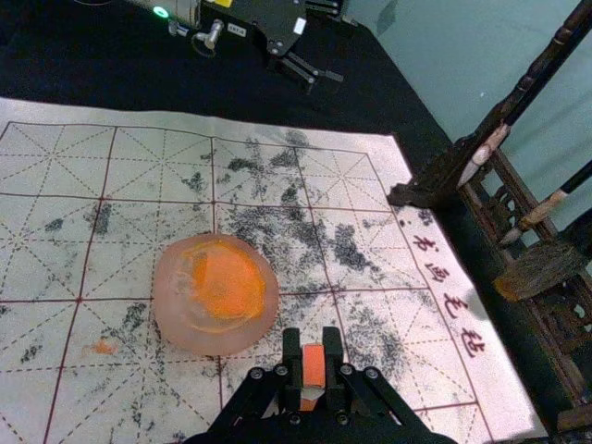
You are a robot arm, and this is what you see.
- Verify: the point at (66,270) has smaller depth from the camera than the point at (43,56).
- Yes
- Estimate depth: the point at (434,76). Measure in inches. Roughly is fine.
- 23 inches
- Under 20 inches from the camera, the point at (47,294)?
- Yes
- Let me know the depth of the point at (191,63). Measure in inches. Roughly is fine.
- 20 inches
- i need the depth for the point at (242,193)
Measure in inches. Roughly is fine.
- 14 inches
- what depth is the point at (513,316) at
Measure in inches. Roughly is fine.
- 14 inches
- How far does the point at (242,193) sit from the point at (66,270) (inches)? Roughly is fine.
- 7 inches
